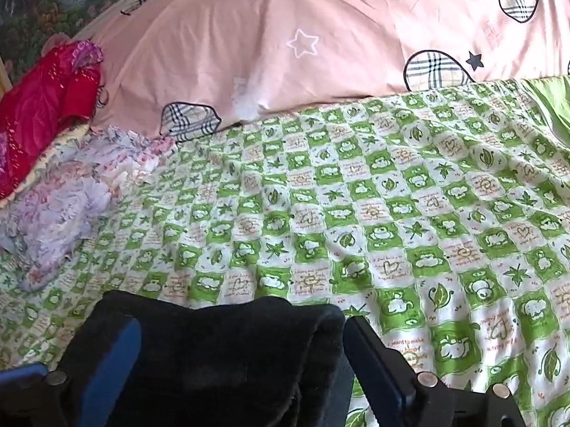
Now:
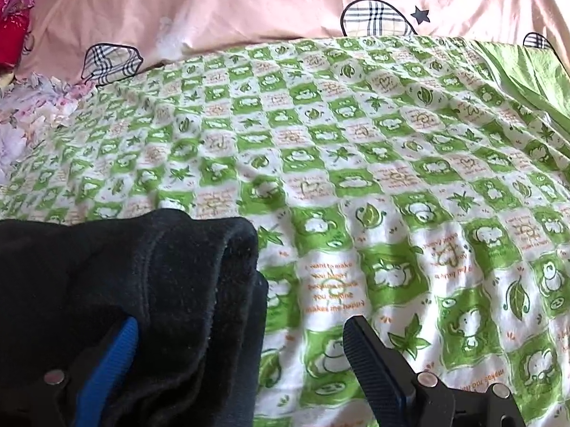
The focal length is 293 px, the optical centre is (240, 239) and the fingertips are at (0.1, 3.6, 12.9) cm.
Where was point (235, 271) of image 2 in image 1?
[325, 344]
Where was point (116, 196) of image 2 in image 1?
[216, 266]
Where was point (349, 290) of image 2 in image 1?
[420, 361]
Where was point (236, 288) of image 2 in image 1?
[325, 358]
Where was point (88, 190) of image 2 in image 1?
[188, 258]
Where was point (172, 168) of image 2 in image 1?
[267, 242]
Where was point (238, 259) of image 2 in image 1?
[328, 335]
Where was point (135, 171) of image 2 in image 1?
[232, 243]
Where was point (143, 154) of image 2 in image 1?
[237, 225]
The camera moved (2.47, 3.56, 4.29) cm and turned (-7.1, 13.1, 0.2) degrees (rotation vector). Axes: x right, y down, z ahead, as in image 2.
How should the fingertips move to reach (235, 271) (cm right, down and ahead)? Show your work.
Same point in image 1: (325, 344)
Lens distortion: too large to triangulate
Depth by eye ~ 14.1 cm
Right of the camera = (x - centre x) * depth / focal length = (235 - 240) * 14.1 / 293 = -0.2 cm
Down from the camera = (y - centre y) * depth / focal length = (271 - 239) * 14.1 / 293 = 1.5 cm
From the fingertips = (right, down, depth) - fingertips = (-0.2, 1.5, 14.1) - (0.1, 3.6, 12.9) = (-0.3, -2.1, 1.2) cm
Between the fingers? no
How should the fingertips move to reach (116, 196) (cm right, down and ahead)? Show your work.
Same point in image 1: (216, 266)
Lens distortion: too large to triangulate
Depth by eye ~ 28.6 cm
Right of the camera ~ -13.1 cm
Down from the camera ~ -4.5 cm
From the fingertips = (right, down, depth) - fingertips = (-13.1, -4.5, 28.6) - (0.1, 3.6, 12.9) = (-13.2, -8.1, 15.7) cm
Between the fingers? no
